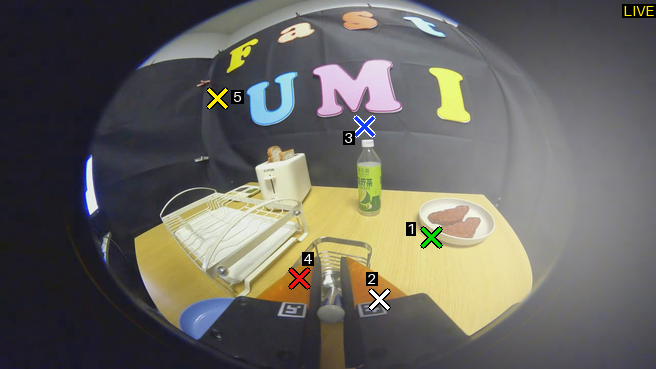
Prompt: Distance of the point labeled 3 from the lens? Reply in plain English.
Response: About 59.0 centimeters from the camera.

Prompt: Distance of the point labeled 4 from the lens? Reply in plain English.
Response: I'd estimate 10.1 centimeters.

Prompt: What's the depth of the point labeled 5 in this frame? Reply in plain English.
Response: Maybe 71.6 centimeters.

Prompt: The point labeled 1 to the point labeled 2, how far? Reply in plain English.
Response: Around 29.4 centimeters.

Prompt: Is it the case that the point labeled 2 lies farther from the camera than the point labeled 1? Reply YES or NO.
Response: NO

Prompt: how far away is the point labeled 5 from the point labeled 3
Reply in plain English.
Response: Close to 95.7 centimeters.

